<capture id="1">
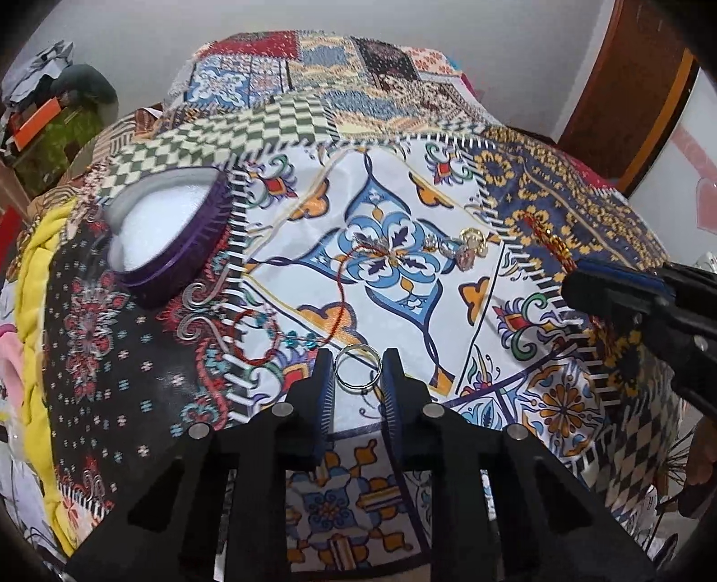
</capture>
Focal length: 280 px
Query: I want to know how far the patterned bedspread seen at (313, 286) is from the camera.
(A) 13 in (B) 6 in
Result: (B) 6 in
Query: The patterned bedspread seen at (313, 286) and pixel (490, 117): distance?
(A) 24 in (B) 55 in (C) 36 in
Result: (A) 24 in
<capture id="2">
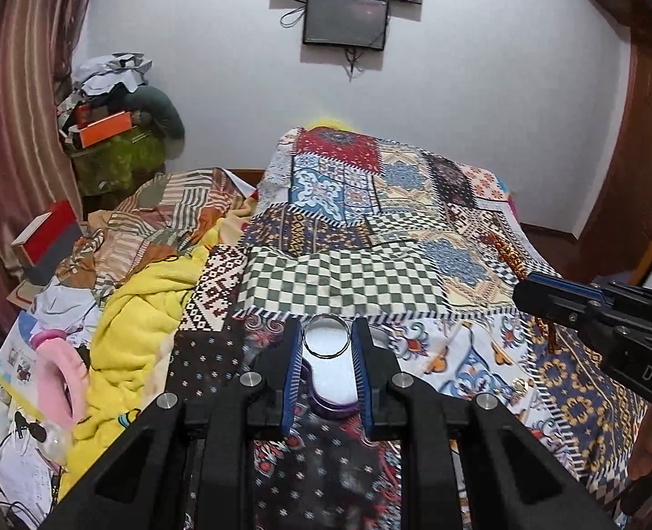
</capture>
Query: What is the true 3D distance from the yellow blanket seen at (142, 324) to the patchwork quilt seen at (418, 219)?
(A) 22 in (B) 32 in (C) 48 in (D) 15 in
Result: (A) 22 in
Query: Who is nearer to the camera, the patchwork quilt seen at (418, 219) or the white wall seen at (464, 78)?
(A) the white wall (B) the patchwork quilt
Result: (B) the patchwork quilt
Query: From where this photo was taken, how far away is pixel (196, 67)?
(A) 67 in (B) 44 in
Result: (B) 44 in
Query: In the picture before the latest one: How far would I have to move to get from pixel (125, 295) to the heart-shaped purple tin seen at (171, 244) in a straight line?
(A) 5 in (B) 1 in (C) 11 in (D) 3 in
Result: (D) 3 in
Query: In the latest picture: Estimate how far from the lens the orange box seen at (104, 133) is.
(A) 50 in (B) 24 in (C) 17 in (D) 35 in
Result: (D) 35 in
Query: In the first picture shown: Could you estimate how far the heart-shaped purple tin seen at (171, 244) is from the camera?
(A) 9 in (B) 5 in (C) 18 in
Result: (B) 5 in
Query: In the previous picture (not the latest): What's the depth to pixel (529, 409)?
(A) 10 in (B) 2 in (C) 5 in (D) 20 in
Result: (C) 5 in
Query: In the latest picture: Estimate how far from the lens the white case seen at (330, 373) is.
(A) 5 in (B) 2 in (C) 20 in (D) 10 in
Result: (D) 10 in
